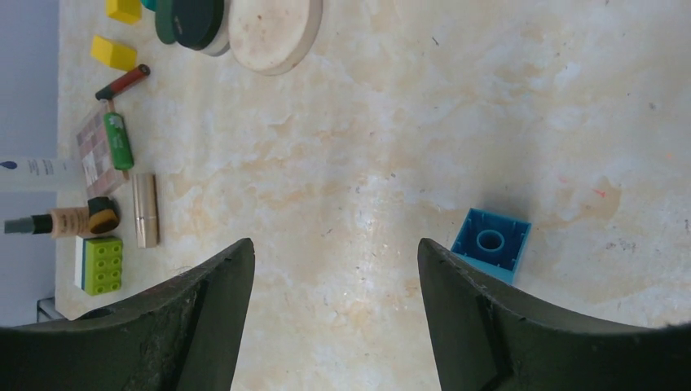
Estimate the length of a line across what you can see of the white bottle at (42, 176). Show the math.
Actual size ≈ 4.0 cm
Edge pixels: (42, 159), (42, 191)
Size in the image = 191 - 159 = 32 px
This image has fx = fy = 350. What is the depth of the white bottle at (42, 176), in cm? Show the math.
Distance from the camera = focal length * actual size / size in the image = 350 * 4.0 / 32 = 43.8 cm
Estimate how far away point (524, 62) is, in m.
0.186
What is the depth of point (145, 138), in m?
0.393
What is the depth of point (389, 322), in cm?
23.4
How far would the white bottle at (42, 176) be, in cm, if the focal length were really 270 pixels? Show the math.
Distance from the camera = focal length * actual size / size in the image = 270 * 4.0 / 32 = 33.8 cm
